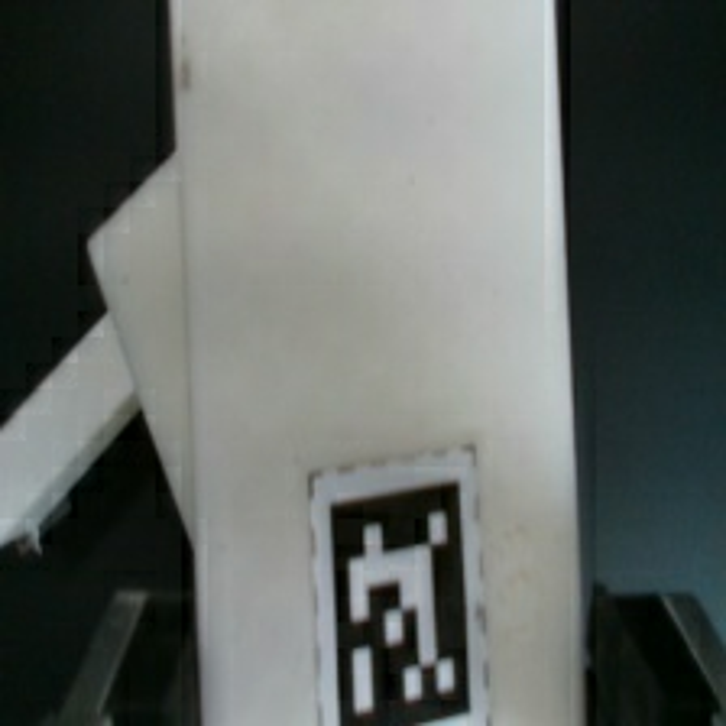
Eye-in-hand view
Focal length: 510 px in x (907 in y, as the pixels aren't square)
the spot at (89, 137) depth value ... 233 mm
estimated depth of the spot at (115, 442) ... 232 mm
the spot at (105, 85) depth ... 235 mm
